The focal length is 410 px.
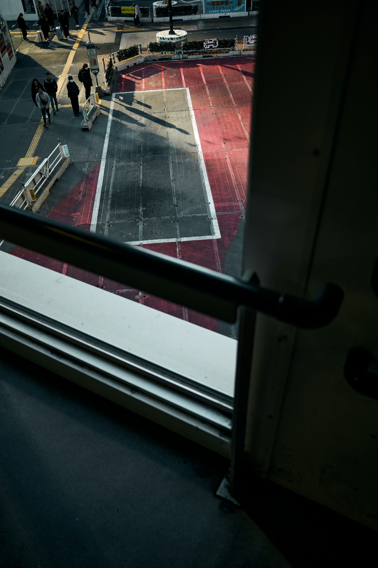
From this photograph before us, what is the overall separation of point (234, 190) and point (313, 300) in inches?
453

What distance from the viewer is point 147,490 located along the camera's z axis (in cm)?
162

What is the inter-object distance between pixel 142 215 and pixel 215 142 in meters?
4.17

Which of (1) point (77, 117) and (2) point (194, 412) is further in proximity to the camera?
(1) point (77, 117)

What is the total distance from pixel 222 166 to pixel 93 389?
38.3 ft

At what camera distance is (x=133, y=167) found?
1276 centimetres

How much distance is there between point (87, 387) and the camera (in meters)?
1.92

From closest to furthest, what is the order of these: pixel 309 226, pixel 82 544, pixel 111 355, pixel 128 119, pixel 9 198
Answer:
pixel 309 226 → pixel 82 544 → pixel 111 355 → pixel 9 198 → pixel 128 119

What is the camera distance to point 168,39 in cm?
1977

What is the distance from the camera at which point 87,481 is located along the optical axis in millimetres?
1656

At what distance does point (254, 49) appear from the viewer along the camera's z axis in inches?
768

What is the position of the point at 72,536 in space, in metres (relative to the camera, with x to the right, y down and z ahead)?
(-0.43, 0.92, 1.50)

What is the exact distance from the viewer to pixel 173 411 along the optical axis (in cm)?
167

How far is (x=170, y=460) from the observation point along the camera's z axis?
170 centimetres

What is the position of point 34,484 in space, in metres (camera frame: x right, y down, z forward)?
(-0.62, 0.81, 1.66)

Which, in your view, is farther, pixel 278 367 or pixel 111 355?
pixel 111 355

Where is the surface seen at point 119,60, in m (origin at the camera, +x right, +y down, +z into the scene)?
(-3.25, -10.39, 19.14)

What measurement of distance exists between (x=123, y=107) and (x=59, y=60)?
6525 millimetres

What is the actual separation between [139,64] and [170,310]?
1504 cm

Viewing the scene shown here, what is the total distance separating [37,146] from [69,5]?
17655 millimetres

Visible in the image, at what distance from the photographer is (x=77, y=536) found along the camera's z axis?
1502 millimetres

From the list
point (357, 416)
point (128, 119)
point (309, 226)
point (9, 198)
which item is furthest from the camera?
point (128, 119)

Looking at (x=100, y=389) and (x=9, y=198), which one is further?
(x=9, y=198)
